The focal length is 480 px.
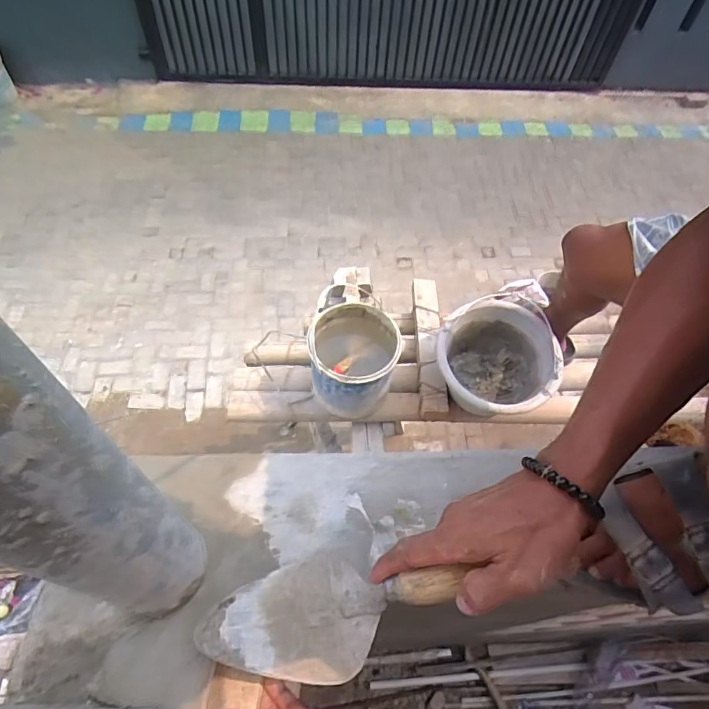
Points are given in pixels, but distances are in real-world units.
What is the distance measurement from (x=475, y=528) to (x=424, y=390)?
2.311 feet

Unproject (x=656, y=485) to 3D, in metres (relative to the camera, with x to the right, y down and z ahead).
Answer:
(0.270, 0.117, 0.430)

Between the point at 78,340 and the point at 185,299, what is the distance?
1.966ft

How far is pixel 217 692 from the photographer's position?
38.1cm

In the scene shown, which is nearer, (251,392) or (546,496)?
(546,496)

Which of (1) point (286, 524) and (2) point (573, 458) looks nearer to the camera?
(2) point (573, 458)

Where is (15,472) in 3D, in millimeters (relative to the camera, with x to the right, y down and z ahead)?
(-119, 41, 169)

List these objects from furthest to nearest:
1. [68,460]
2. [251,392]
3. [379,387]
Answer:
1. [251,392]
2. [379,387]
3. [68,460]

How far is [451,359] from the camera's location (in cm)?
107.4

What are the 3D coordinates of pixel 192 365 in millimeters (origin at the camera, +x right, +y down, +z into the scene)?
(-827, 56, 2457)

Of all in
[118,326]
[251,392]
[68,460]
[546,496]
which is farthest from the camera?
[118,326]

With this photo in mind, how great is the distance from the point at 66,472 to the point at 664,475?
45.9 centimetres

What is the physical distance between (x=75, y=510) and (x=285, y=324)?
101.63 inches

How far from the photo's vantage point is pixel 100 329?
2587 mm

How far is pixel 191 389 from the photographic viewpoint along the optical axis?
96.05 inches

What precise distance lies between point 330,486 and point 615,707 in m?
1.851

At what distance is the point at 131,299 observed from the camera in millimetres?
2631

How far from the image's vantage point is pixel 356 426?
3.459 ft

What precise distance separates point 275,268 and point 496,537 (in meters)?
2.629

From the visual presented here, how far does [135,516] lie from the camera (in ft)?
0.864

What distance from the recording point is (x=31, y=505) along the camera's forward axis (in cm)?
18.5

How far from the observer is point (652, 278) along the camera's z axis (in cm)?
35.2

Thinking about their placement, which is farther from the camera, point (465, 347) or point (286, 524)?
point (465, 347)
